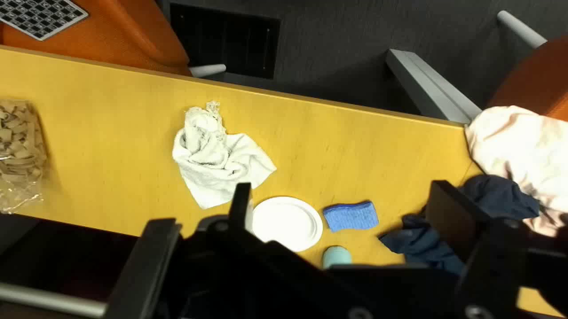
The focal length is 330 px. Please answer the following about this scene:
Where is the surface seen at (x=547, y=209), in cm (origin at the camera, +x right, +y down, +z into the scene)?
(46.6, 8.6, 58.1)

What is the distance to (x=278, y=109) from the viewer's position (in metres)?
0.640

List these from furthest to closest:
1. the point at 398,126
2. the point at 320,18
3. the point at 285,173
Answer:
the point at 320,18, the point at 285,173, the point at 398,126

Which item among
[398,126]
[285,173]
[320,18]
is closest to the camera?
[398,126]

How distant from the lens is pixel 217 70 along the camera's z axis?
4.194 ft

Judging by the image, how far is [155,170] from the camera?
75.0 cm

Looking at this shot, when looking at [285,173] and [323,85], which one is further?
[323,85]

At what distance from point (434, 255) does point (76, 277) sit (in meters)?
1.087

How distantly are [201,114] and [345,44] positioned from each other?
2.786ft

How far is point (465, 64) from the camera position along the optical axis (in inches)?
50.44

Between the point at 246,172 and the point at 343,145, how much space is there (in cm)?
20.4

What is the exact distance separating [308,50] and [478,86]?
0.704 m

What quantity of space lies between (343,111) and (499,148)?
0.291 m

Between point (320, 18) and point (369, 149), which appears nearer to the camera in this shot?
point (369, 149)

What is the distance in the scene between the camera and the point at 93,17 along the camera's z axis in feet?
2.811

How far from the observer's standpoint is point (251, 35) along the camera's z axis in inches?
51.63

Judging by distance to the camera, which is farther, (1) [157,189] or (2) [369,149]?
(1) [157,189]

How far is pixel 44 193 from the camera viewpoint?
0.824m

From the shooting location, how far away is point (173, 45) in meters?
0.910

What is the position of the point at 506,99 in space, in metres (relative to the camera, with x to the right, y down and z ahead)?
(0.481, -0.135, 0.710)

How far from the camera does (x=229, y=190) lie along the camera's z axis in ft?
2.307

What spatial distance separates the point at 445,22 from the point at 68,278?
1.590 meters

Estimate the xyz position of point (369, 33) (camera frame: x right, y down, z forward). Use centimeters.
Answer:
(32.4, -49.2, 125.8)
